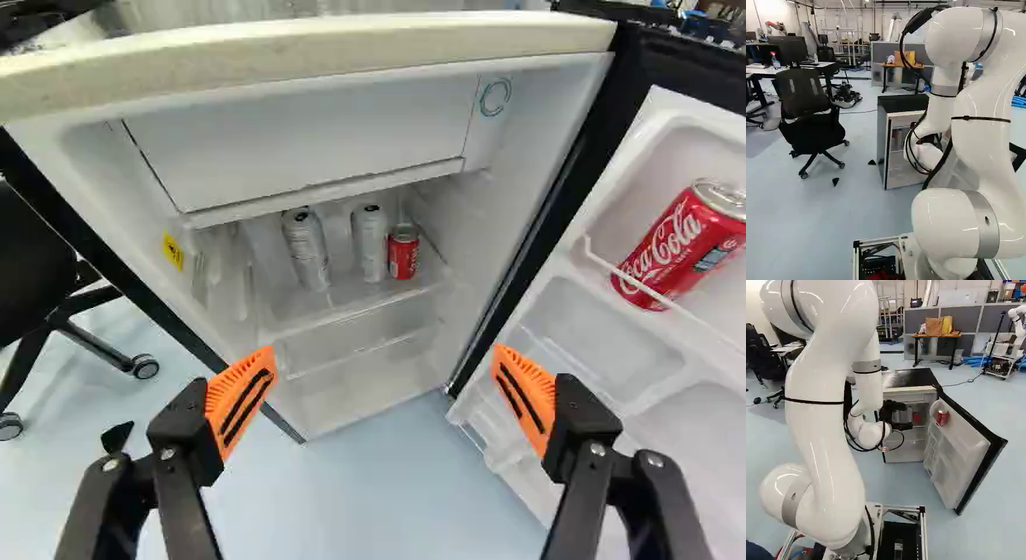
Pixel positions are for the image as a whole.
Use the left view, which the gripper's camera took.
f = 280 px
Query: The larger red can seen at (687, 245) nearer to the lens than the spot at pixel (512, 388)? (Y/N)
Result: N
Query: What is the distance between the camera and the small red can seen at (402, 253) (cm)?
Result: Around 50.5cm
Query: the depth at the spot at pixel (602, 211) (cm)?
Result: Around 25.2cm
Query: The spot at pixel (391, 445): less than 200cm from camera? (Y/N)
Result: Y
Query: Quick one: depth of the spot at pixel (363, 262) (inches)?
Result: Around 20.4in
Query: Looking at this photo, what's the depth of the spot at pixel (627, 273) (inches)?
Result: Around 9.6in
